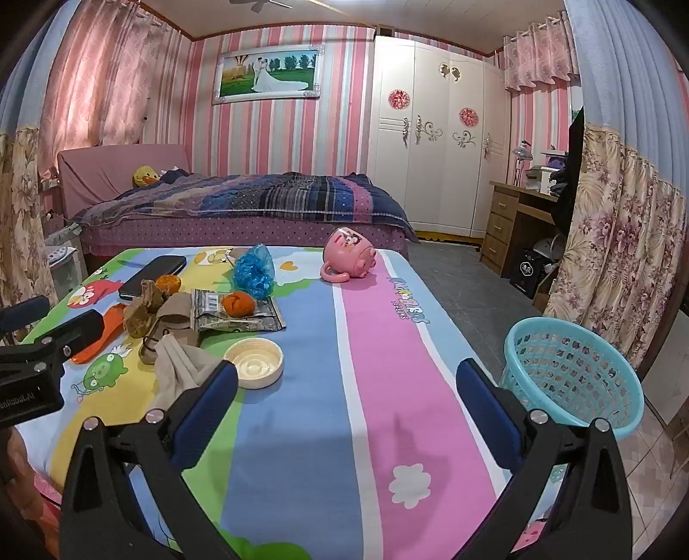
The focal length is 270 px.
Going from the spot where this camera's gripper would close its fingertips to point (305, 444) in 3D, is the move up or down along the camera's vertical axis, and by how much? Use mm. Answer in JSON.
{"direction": "down", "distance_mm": 92}

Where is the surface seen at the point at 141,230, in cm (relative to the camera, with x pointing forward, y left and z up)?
(110.7, 110.9, 28.3)

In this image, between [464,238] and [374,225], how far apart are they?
6.259ft

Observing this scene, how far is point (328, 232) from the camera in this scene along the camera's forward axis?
1.188m

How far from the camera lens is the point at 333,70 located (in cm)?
235.7

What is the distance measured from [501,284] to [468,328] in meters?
0.804

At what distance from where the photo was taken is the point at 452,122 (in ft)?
7.059

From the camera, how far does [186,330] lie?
0.937 ft

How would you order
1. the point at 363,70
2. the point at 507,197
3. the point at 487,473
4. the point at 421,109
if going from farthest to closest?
1. the point at 363,70
2. the point at 421,109
3. the point at 507,197
4. the point at 487,473

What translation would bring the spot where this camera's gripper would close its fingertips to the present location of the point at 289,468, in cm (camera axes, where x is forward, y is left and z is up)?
(3.0, 4.3, -10.2)

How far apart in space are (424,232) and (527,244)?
1.116m

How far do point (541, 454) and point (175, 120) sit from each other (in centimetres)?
374.6

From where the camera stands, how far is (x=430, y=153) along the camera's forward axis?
2.292 m

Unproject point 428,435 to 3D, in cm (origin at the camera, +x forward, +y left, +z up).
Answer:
(19.1, -7.0, -13.0)

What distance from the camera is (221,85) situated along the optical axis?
2.306 meters

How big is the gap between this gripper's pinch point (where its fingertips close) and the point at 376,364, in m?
0.155

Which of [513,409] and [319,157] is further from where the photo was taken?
[319,157]

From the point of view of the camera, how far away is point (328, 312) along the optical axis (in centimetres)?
36.1

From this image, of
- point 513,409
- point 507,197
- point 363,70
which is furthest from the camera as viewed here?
point 363,70

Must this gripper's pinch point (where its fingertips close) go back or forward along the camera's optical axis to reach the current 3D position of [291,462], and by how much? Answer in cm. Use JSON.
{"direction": "forward", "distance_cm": 3.6}

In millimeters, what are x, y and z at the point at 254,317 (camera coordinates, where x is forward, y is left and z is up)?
(327, 117, -44)

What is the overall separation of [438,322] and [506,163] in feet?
9.508

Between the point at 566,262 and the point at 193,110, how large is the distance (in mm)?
3781

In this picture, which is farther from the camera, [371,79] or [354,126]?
[354,126]

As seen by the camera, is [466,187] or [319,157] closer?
[466,187]

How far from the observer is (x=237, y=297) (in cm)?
31.7

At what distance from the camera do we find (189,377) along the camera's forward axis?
18.9cm
